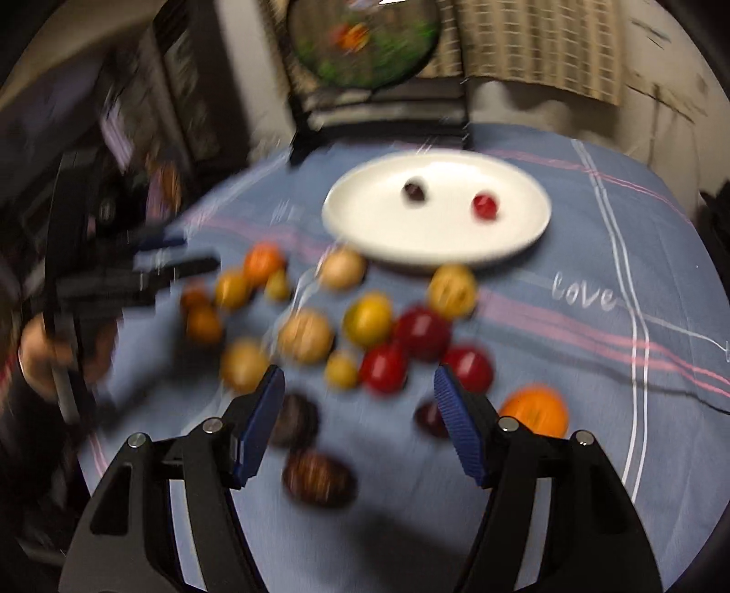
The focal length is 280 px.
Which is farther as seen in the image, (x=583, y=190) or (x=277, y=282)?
(x=583, y=190)

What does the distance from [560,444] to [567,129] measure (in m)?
1.15

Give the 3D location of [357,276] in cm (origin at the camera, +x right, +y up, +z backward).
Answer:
(-0.3, 1.9, -24.9)

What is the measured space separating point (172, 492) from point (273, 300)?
20.1 cm

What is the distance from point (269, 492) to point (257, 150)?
157.5 centimetres

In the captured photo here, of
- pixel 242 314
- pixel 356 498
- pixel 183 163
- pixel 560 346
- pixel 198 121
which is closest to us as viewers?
pixel 356 498

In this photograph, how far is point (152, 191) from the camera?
155.5 centimetres

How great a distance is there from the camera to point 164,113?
1.29 meters

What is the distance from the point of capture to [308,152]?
546mm

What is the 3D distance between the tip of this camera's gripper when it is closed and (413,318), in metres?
0.07

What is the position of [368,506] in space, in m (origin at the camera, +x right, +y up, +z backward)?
(0.004, -0.125, -0.134)

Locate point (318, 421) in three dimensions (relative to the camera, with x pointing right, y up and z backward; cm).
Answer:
(-3.0, -8.6, -18.0)

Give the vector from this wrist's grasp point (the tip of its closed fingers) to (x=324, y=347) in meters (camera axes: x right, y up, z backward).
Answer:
(-0.028, 0.000, -0.072)

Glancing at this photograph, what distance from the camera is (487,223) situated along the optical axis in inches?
10.86

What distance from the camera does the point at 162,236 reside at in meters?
0.23

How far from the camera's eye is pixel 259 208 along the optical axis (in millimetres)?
412

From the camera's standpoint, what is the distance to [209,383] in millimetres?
214

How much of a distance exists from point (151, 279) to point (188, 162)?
2.06 m

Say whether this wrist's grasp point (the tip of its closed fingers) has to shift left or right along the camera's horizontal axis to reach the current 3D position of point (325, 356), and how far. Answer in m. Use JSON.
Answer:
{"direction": "left", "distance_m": 0.028}

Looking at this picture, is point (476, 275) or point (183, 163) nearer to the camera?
point (476, 275)

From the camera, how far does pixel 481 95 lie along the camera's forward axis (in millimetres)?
779

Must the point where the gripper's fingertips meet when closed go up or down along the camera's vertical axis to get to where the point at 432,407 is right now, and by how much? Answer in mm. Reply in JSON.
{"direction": "down", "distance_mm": 26}

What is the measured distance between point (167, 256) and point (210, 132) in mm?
1408

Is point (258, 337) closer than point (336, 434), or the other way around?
point (336, 434)

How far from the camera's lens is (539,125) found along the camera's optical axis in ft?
2.45

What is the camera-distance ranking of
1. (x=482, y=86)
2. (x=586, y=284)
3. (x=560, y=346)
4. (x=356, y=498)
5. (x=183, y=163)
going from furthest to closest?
1. (x=183, y=163)
2. (x=482, y=86)
3. (x=586, y=284)
4. (x=560, y=346)
5. (x=356, y=498)

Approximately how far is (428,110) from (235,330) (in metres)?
1.12
